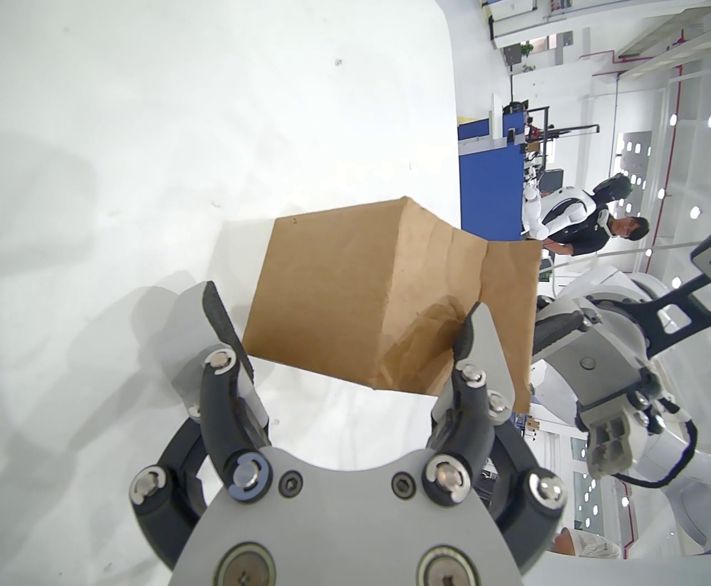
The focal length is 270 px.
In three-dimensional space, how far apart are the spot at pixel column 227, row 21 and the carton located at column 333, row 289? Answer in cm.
14.1 cm

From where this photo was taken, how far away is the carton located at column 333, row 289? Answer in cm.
I'd estimate 11.8 cm.

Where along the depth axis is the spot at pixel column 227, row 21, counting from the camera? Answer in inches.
Maybe 4.7 in.

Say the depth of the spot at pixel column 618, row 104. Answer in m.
Depth: 4.307 m.

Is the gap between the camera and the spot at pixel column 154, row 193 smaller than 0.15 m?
Yes.

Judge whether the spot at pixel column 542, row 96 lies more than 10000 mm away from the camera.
No.

